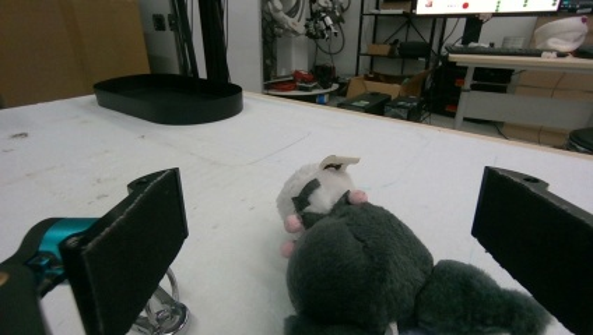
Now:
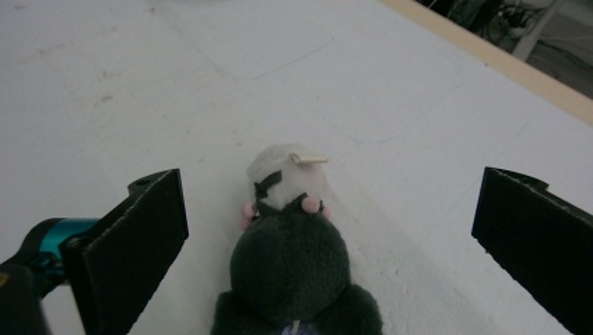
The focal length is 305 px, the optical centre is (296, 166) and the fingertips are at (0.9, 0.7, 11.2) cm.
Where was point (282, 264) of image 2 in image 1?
[357, 241]
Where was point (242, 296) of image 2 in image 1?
[319, 300]
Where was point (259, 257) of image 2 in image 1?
[328, 244]
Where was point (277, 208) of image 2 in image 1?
[325, 211]
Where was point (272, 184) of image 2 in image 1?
[312, 191]
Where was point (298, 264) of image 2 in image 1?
[375, 235]
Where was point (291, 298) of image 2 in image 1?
[382, 272]
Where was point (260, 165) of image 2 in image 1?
[293, 183]
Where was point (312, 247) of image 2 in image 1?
[381, 220]
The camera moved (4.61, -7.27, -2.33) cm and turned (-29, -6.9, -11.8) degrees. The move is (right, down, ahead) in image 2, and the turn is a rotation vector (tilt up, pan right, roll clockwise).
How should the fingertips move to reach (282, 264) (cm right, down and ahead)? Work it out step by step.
Match in image 1: (357, 241)
Lens distortion: small
Corrected for the turn = (357, 241) rotated by (29, 6.9, 11.8) degrees = (396, 99)
Disparity in y = 99 - 264 = -165 px
Pixels from centre = 99 - 166 = -67 px
Depth = (focal length * move down - pixels from centre * move ahead) / disparity = (305 * (-7.27) - (-67) * (-2.33)) / (-165) = (-2217.35 - 156.11) / (-165) = -2373.46 / (-165) = 14.4 cm
Right of the camera = (x - centre x) * depth / focal length = (282 - 296) * 14.4 / 305 = -0.7 cm
Down from the camera = (y - centre y) * depth / focal length = (264 - 166) * 14.4 / 305 = 4.6 cm
Offset = (right, down, depth) - fingertips = (-0.7, 4.6, 14.4) - (0.9, 0.7, 11.2) = (-1.6, 3.9, 3.2) cm
If I closed now, would that point be between the fingertips? no
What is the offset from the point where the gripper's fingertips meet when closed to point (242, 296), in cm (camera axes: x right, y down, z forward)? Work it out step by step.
Match in image 1: (319, 300)
Lens distortion: small
Corrected for the turn = (319, 300) rotated by (29, 6.9, 11.8) degrees = (343, 145)
Disparity in y = 145 - 296 = -151 px
Pixels from centre = 145 - 166 = -21 px
Depth = (focal length * move down - pixels from centre * move ahead) / disparity = (305 * (-7.27) - (-21) * (-2.33)) / (-151) = (-2217.35 - 48.93) / (-151) = -2266.28 / (-151) = 15.0 cm
Right of the camera = (x - centre x) * depth / focal length = (242 - 296) * 15.0 / 305 = -2.7 cm
Down from the camera = (y - centre y) * depth / focal length = (296 - 166) * 15.0 / 305 = 6.4 cm
Offset = (right, down, depth) - fingertips = (-2.7, 6.4, 15.0) - (0.9, 0.7, 11.2) = (-3.6, 5.7, 3.8) cm
If I closed now, would that point be between the fingertips? no
